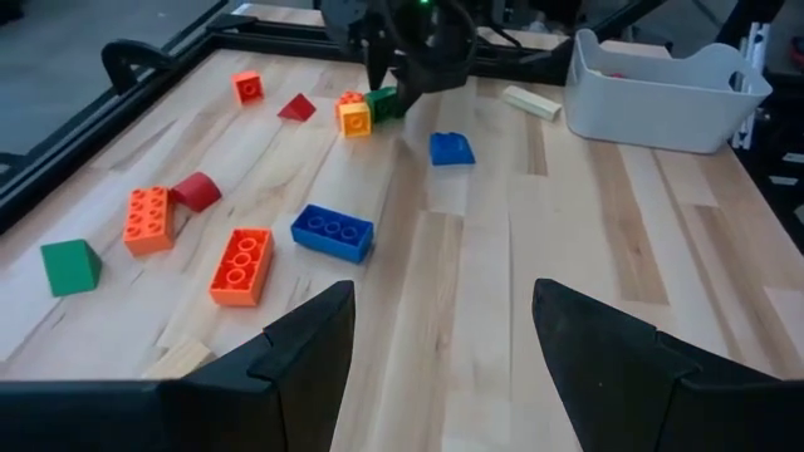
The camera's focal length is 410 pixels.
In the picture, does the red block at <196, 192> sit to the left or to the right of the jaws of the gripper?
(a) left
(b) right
(a) left

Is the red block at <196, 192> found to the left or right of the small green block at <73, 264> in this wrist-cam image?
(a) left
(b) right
(b) right

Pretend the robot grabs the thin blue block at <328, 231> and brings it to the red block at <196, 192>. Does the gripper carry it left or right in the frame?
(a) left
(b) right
(a) left

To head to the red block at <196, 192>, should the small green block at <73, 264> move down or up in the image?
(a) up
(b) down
(a) up

